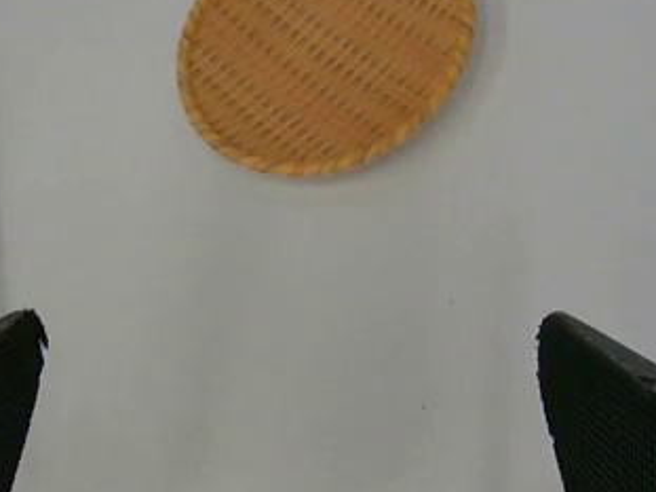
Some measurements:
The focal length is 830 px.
Compute the depth of the surface at 45,480 in camera coordinates. -> Somewhere near 44.4 centimeters.
I want the one farther from the camera, the surface at 566,461 or the surface at 11,13. -> The surface at 11,13 is further away.
How far is the surface at 110,366 to the surface at 526,398? -> About 22.3 centimeters.
Answer this for the image: the surface at 110,366 closer to the camera than the surface at 631,463? -> No
Determine whether the surface at 226,11 or the surface at 526,398 is closer to the camera. -> Going with the surface at 526,398.
Can you measure the surface at 566,461 to the surface at 226,11? -> The distance is about 41.8 centimeters.
